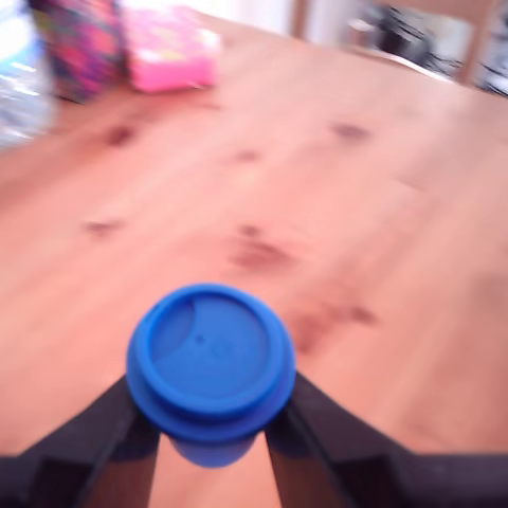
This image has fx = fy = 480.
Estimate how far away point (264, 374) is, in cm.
9.3
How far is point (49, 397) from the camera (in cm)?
29.7
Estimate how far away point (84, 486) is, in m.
0.067
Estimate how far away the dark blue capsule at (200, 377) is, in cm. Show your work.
Real size ≈ 3.4 cm
Endpoints: (155, 424), (269, 309)
Apparent size = √((269 − 155)² + (424 − 309)²) = 162 px
Distance from the camera = focal length × real size ÷ apparent size = 480 × 3.4 ÷ 162 = 10.1 cm
